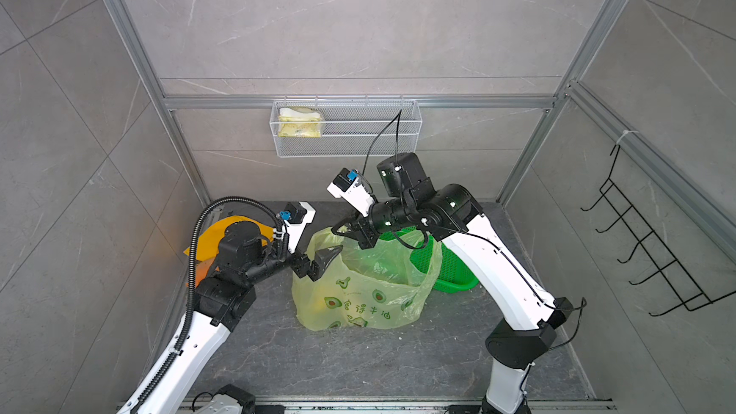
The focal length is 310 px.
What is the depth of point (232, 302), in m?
0.48
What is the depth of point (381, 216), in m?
0.56
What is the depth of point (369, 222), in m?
0.57
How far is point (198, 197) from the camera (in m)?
1.21
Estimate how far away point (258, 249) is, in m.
0.51
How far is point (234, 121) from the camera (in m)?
1.00
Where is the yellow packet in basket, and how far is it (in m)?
(288, 126), 0.880 m
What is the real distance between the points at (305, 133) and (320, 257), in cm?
44.9
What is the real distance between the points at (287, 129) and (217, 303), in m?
0.57
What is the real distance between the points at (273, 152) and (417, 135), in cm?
43.5
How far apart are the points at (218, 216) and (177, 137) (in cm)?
32.8
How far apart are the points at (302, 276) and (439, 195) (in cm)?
29.4
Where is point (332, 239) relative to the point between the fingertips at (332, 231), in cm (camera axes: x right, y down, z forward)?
0.0, 1.8, 0.7
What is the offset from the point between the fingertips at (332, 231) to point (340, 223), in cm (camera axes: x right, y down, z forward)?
1.7, -1.6, -3.4
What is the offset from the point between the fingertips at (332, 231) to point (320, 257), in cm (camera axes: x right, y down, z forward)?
-2.1, 4.6, -9.0
